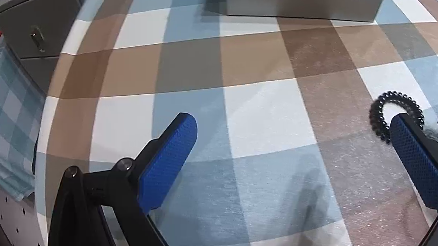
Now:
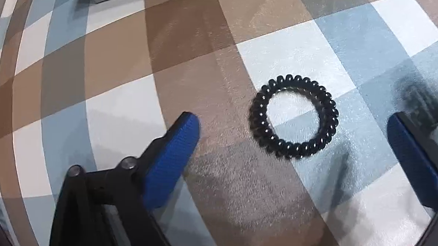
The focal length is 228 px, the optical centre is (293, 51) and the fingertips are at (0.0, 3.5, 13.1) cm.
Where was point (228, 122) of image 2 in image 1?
[354, 117]
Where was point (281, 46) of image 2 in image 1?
[385, 74]
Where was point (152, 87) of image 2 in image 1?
[295, 87]
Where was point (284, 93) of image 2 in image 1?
[390, 103]
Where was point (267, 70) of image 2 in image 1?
[378, 87]
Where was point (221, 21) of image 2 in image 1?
[344, 52]
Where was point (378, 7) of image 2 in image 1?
out of view
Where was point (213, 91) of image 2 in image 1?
[343, 96]
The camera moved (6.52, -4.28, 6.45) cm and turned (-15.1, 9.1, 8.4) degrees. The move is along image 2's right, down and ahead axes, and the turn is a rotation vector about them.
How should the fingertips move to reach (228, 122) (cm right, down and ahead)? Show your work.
Match in image 1: (354, 117)
Lens distortion: too large to triangulate
Estimated depth ≈ 12.9 cm
Right of the camera ≈ -3.9 cm
Down from the camera ≈ 4.3 cm
Offset = (right, down, depth) - fingertips = (-3.9, 4.3, 12.9) - (0.0, 3.5, 13.1) = (-3.9, 0.8, -0.2) cm
Between the fingers? maybe
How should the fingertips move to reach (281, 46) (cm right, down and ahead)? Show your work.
Match in image 1: (385, 74)
Lens distortion: too large to triangulate
Estimated depth ≈ 16.2 cm
Right of the camera = (x - centre x) × depth / focal length = (281 - 293) × 16.2 / 228 = -0.9 cm
Down from the camera = (y - centre y) × depth / focal length = (46 - 51) × 16.2 / 228 = -0.4 cm
Offset = (right, down, depth) - fingertips = (-0.9, -0.4, 16.2) - (0.0, 3.5, 13.1) = (-0.9, -3.9, 3.1) cm
Between the fingers? no
